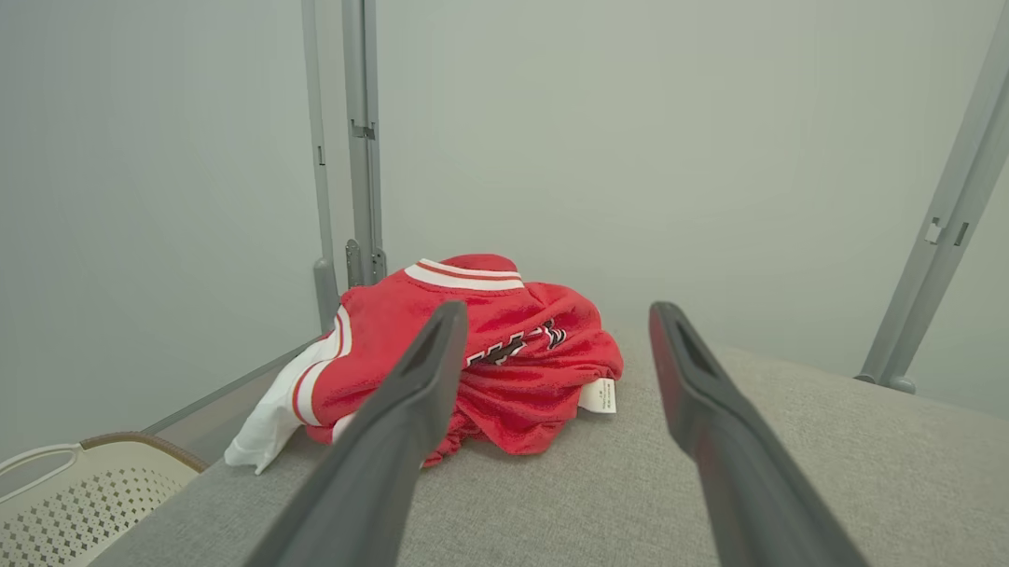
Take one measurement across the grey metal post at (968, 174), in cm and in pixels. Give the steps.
True size ≈ 7.2 cm
Edges: (945, 165), (994, 185)
Size in pixels = √((994 − 945)² + (185 − 165)²) = 53 px
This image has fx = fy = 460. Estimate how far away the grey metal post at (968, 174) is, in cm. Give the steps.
Distance = focal length × true size / size in pixels = 460 × 7.2 / 53 = 62.5 cm
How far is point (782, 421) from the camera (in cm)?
37.5
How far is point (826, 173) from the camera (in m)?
0.662
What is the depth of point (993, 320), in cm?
65.1
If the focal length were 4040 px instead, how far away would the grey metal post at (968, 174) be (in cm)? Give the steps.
Distance = focal length × true size / size in pixels = 4040 × 7.2 / 53 = 548.8 cm
